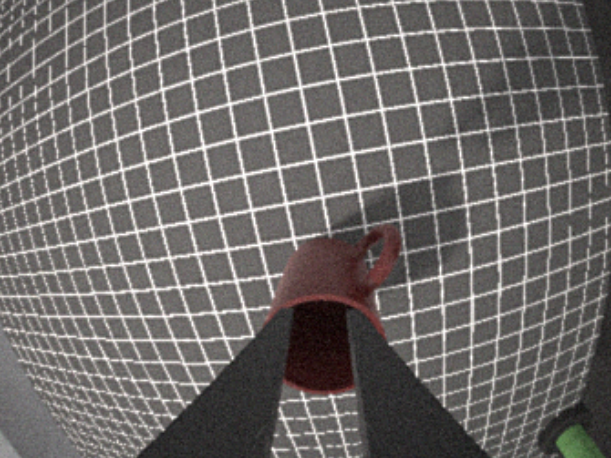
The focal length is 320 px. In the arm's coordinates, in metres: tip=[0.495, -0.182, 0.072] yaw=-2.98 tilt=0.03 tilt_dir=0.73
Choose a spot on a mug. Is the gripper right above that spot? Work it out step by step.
Mug: pixel (325, 320)
Spot straight below the gripper: (326, 227)
Offset right in the image: about 0.001 m
Offset up in the image: about -0.073 m
Image right, in the arm's axes = (cos(yaw), sin(yaw)) = (cos(-2.98), sin(-2.98)) = (-0.987, -0.161)
Image up, in the arm's axes = (-sin(yaw), cos(yaw)) = (0.161, -0.987)
Move = offset right * image right + offset up * image up = 0.001 * (-0.987, -0.161) + (-0.073) * (0.161, -0.987) = (-0.013, 0.072) m
Goal = tip + move = (0.495, -0.182) + (-0.013, 0.072) = (0.482, -0.110) m
Distance to move = sqrt((-0.013)^2 + 0.072^2) = 0.073 m
Lined up (within 0.02 m)? 0.073 >= 0.02, so no
